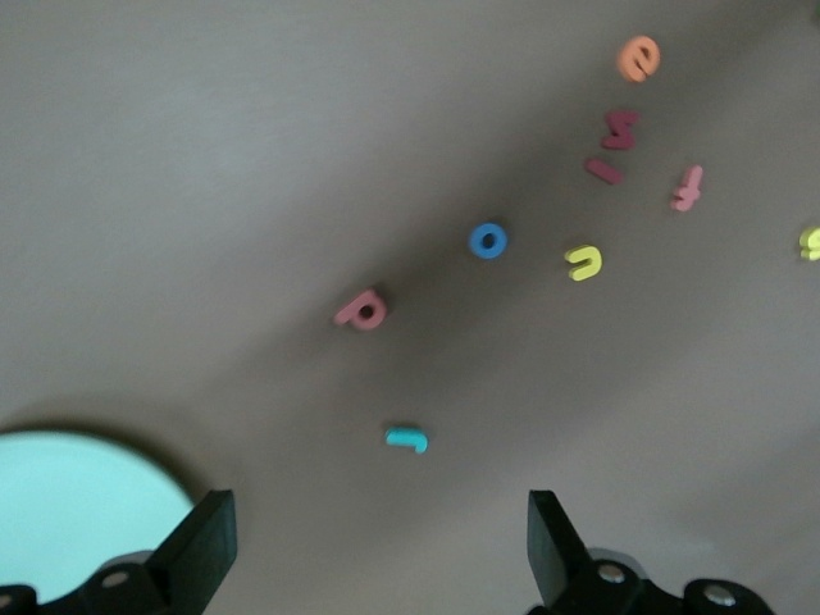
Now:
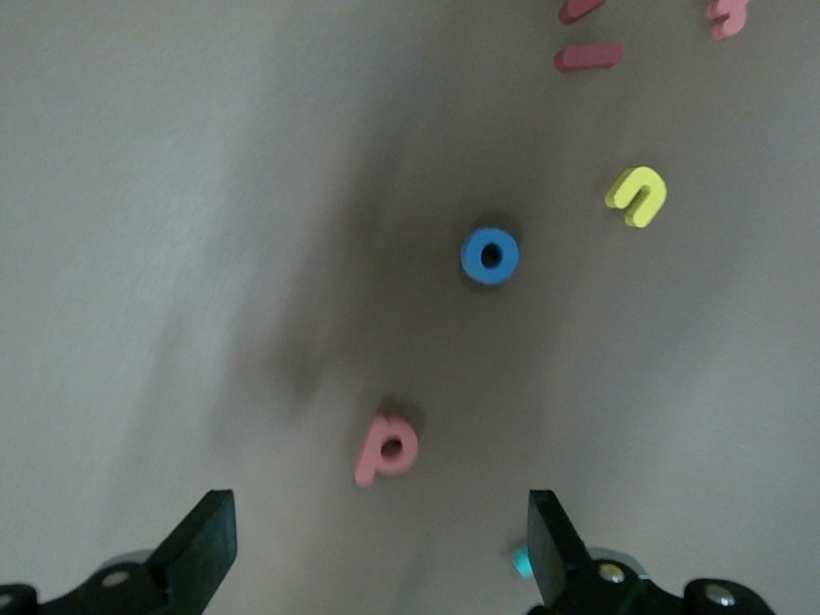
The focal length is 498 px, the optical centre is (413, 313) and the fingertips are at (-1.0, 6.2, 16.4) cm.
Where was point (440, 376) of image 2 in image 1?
[418, 290]
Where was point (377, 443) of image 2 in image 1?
[361, 304]
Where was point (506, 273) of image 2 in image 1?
[493, 254]
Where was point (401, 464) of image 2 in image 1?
[366, 324]
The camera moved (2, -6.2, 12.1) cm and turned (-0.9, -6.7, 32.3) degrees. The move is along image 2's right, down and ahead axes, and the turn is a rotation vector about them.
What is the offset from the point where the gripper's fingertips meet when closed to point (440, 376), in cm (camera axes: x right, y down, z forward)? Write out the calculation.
Same point in image 1: (418, 290)
Lens distortion: small
Without the rotation = (418, 290) rotated by (0.9, 6.7, -32.3) degrees = (458, 267)
Parallax in y = 267 - 376 = -109 px
Pixels from centre = 267 - 313 = -46 px
Depth = (focal length * move down - pixels from centre * move ahead) / parallax = (498 * (-6.2) - (-46) * 12.1) / (-109) = (-3087.6 - (-556.6)) / (-109) = -2531 / (-109) = 23.2 cm
Right of the camera = (x - centre x) * depth / focal length = (440 - 413) * 23.2 / 498 = 1.3 cm
Down from the camera = (y - centre y) * depth / focal length = (376 - 313) * 23.2 / 498 = 2.9 cm
Offset = (right, down, depth) - fingertips = (1.3, 2.9, 23.2) - (-1.0, 6.2, 16.4) = (2.3, -3.3, 6.8) cm
Between the fingers? no
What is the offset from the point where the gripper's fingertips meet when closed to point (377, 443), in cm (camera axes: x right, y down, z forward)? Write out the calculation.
Same point in image 1: (361, 304)
Lens distortion: small
Without the rotation = (361, 304) rotated by (0.9, 6.7, -32.3) degrees = (417, 310)
Parallax in y = 310 - 443 = -133 px
Pixels from centre = 310 - 313 = -3 px
Depth = (focal length * move down - pixels from centre * move ahead) / parallax = (498 * (-6.2) - (-3) * 12.1) / (-133) = (-3087.6 - (-36.3)) / (-133) = -3051.3 / (-133) = 22.9 cm
Right of the camera = (x - centre x) * depth / focal length = (377 - 413) * 22.9 / 498 = -1.7 cm
Down from the camera = (y - centre y) * depth / focal length = (443 - 313) * 22.9 / 498 = 6.0 cm
Offset = (right, down, depth) - fingertips = (-1.7, 6.0, 22.9) - (-1.0, 6.2, 16.4) = (-0.7, -0.2, 6.5) cm
Between the fingers? no
